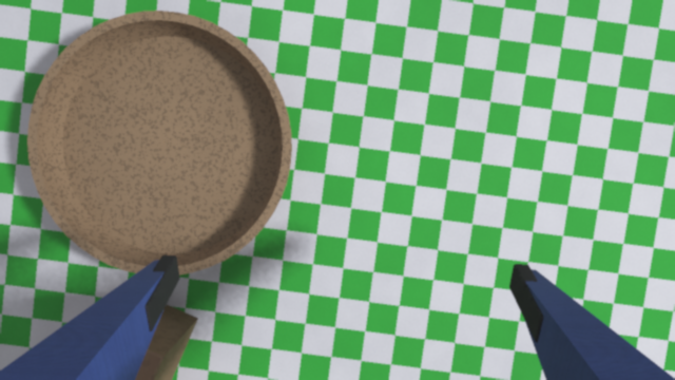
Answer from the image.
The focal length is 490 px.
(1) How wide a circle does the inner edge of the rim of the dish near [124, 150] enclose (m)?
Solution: 0.106m.
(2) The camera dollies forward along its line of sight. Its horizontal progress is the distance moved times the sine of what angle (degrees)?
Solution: 3 deg.
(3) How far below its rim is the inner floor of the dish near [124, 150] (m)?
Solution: 0.014m.
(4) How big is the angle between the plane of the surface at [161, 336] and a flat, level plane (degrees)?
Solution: 90 deg.
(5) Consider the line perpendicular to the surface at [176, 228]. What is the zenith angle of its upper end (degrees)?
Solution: 0 deg.
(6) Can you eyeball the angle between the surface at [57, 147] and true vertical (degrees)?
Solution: 20 deg.
